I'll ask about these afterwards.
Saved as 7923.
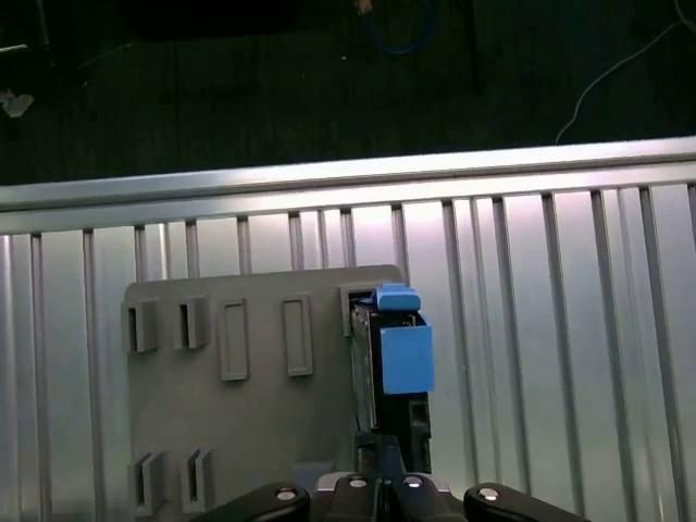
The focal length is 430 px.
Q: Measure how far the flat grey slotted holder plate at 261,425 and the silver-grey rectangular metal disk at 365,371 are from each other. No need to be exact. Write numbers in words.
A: sixteen centimetres
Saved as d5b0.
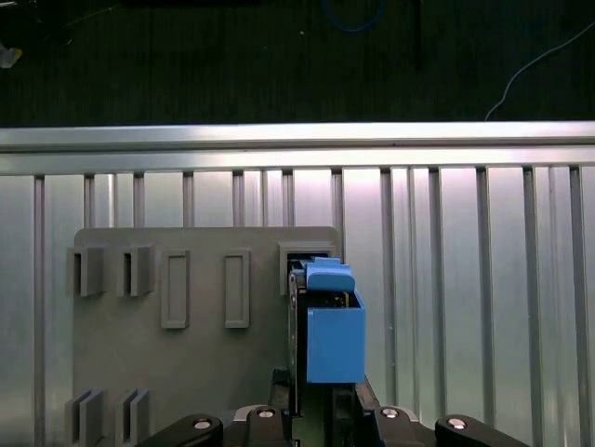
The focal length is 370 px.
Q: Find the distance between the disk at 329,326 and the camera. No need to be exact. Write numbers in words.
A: twelve centimetres
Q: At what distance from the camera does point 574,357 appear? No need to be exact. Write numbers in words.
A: thirty centimetres
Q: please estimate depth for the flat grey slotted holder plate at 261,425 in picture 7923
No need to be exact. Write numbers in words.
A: thirty-one centimetres
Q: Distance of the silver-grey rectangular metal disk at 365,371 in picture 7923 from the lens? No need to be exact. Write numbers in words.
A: nineteen centimetres
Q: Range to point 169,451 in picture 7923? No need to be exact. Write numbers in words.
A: thirty-one centimetres
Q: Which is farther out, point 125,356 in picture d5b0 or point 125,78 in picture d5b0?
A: point 125,78 in picture d5b0
